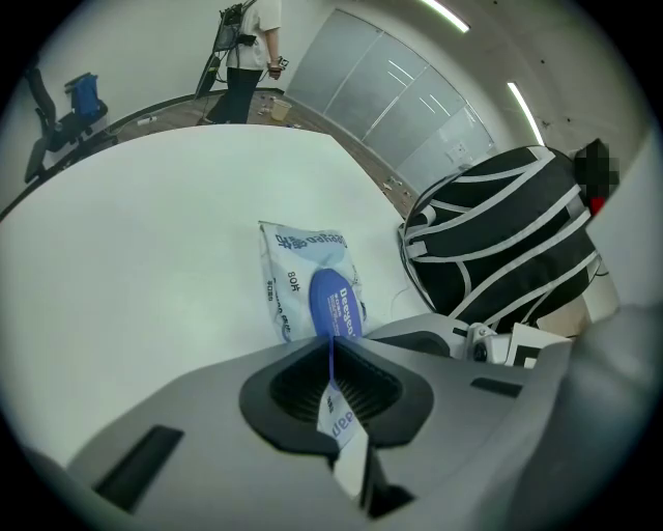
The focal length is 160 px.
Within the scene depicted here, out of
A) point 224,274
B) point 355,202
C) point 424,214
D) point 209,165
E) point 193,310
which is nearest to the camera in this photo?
point 193,310

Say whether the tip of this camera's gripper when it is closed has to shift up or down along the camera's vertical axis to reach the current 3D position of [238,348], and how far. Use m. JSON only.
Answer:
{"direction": "down", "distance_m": 0.021}

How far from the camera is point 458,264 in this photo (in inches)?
9.78

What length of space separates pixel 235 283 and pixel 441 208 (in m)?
0.341

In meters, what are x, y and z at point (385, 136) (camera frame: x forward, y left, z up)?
(2.765, -1.212, 2.822)

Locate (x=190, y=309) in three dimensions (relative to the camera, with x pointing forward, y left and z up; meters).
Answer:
(0.106, 0.122, -0.039)

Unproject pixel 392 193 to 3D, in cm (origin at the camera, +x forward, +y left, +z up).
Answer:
(273.6, -117.6, 136.6)

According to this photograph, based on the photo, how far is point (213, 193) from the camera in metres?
0.156

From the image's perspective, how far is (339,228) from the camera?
0.804 ft

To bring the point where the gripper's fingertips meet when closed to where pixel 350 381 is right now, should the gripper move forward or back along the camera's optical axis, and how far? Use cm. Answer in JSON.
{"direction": "back", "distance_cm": 2.3}

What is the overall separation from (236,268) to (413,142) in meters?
4.142

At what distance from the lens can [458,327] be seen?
120 millimetres

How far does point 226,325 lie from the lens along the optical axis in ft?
0.388

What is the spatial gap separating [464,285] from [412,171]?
392.1 centimetres

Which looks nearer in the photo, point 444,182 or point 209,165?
point 209,165

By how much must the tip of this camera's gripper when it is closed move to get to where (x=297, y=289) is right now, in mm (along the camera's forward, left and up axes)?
(20, 36, 32)

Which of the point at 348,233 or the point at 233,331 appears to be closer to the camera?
the point at 233,331

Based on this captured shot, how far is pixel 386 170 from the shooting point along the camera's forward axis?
315.4 cm

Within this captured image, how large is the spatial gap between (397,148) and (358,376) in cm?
411.5

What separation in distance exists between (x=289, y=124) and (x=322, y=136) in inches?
100.54

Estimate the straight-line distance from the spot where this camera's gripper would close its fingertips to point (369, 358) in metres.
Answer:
0.039

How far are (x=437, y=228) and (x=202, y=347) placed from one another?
35.6 centimetres

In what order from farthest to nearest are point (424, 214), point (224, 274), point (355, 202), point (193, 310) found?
1. point (355, 202)
2. point (424, 214)
3. point (224, 274)
4. point (193, 310)

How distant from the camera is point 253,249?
15.9 centimetres

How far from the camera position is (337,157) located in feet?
1.194

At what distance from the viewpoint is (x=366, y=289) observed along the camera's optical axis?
8.72 inches

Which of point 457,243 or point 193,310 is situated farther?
point 457,243
